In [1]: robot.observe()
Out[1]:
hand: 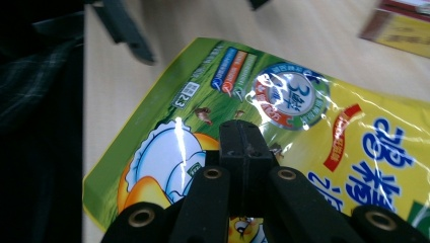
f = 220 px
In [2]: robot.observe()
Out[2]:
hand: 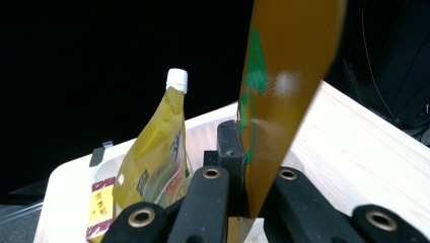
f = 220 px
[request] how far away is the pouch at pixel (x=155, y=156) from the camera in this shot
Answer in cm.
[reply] 17.4 centimeters
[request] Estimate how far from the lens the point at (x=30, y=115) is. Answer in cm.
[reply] 78.8 centimeters
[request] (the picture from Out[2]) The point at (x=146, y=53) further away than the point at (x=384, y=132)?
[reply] Yes
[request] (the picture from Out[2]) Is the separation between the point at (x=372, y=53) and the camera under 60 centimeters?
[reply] No
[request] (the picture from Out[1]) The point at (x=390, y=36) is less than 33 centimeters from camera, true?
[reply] Yes
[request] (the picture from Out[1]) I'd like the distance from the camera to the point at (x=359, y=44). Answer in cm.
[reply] 15.7 centimeters
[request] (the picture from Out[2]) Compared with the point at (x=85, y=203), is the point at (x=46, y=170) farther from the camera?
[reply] Yes
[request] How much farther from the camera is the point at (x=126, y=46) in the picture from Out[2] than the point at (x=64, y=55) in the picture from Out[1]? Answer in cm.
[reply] 48.2 centimeters
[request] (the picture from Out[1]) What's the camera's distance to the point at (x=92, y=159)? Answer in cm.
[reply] 13.7 centimeters
